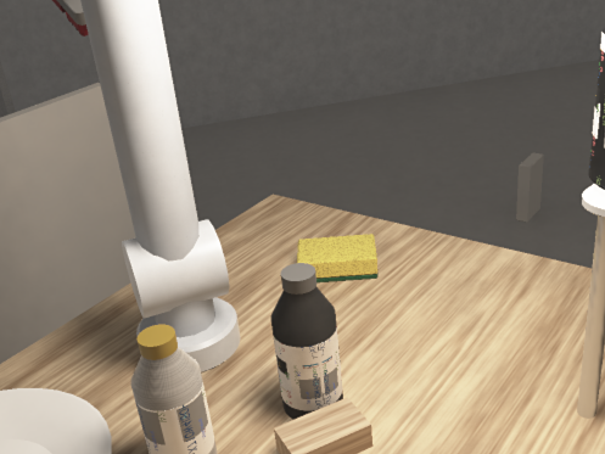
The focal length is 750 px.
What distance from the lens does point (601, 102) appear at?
54.7cm

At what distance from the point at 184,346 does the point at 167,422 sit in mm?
150

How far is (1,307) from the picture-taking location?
1.206 meters

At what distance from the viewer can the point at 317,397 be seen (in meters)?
0.664

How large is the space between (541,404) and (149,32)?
47.3 centimetres

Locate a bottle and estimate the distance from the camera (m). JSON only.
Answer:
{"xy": [172, 407], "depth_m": 0.595}

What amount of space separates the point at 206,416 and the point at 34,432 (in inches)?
7.21

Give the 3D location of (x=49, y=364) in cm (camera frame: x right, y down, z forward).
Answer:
(-26.9, 14.7, 80.1)

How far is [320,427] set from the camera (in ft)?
2.081

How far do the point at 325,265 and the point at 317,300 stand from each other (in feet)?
0.802

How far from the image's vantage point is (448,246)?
940 mm

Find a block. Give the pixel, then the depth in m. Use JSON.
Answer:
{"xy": [323, 437], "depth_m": 0.624}

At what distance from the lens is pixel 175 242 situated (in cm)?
71.2

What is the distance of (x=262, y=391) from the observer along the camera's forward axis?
2.378 ft

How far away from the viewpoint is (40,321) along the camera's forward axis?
1.272m

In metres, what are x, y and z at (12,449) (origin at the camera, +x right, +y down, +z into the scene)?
(-0.263, 0.202, 0.682)
